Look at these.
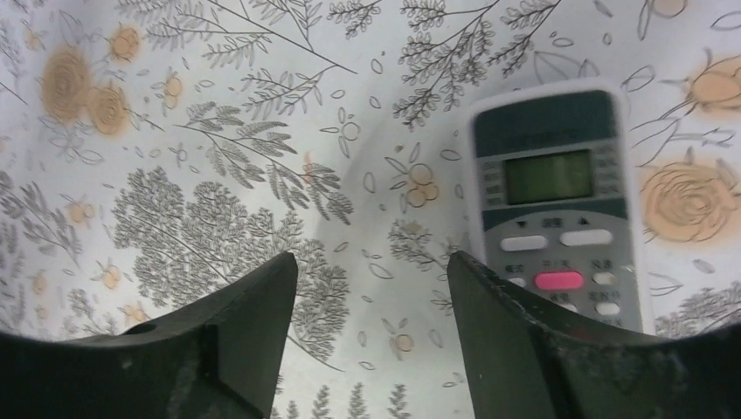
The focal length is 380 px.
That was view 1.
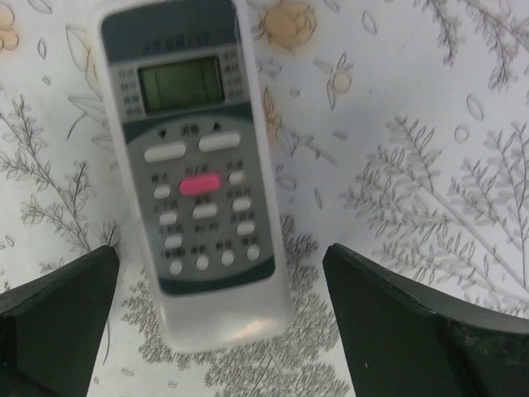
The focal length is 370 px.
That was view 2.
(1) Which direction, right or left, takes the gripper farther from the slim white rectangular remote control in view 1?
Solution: Left
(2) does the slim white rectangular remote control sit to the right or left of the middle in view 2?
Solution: Left
